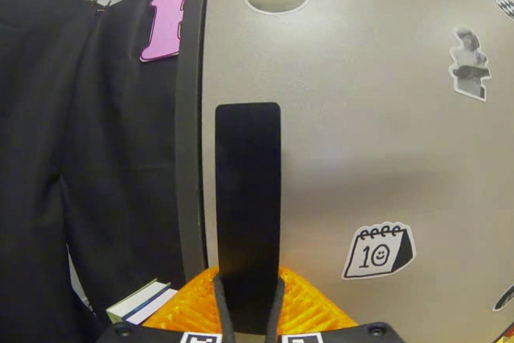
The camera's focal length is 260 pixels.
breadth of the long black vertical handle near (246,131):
2.8 cm.
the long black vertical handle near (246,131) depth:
11.0 cm.
